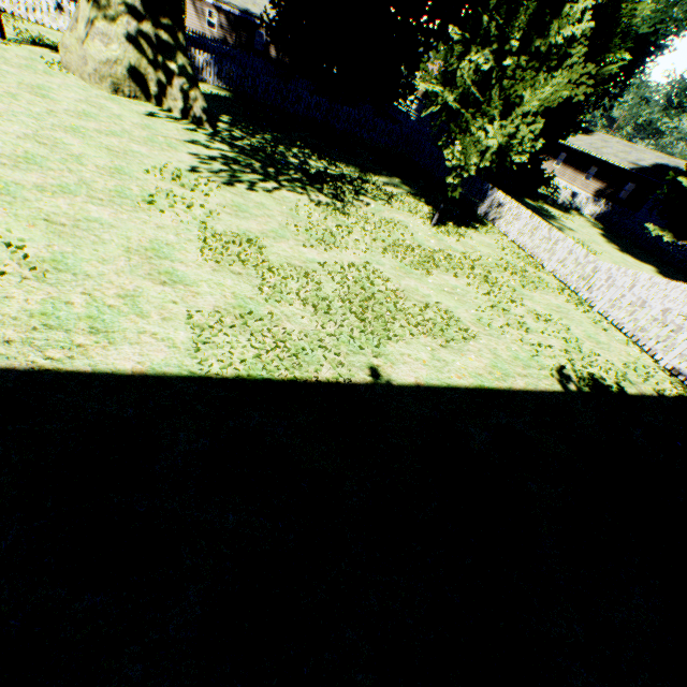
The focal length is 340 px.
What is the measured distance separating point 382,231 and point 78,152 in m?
7.68

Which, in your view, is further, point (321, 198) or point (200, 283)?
point (321, 198)

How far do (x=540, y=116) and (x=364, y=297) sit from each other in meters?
27.7

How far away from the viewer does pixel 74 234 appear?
218 inches

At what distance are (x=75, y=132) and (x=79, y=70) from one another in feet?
18.3

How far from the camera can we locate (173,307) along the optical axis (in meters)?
5.05

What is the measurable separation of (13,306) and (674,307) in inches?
802

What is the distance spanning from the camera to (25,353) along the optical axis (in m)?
3.76

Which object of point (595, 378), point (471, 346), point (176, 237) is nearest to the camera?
point (176, 237)

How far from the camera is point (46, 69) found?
11.4 m

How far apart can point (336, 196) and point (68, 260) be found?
9162 millimetres

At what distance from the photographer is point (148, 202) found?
6961 millimetres

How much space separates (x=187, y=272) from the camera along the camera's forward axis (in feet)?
19.0

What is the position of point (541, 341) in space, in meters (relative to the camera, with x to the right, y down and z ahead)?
(4.81, -0.04, 8.34)

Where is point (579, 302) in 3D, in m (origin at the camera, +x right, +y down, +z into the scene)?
(7.87, -1.38, 11.47)

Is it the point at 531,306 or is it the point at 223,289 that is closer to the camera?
the point at 223,289

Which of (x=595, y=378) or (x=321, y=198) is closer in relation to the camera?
(x=595, y=378)

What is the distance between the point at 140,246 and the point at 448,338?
5.93 metres

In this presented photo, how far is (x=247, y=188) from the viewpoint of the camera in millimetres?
9734

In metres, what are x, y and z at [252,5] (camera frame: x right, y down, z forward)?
(-10.51, -39.13, 39.81)

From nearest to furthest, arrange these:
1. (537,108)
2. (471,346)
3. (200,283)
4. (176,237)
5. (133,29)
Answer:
1. (200,283)
2. (176,237)
3. (471,346)
4. (537,108)
5. (133,29)

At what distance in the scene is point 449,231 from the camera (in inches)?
496

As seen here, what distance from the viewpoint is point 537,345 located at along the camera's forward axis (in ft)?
26.5
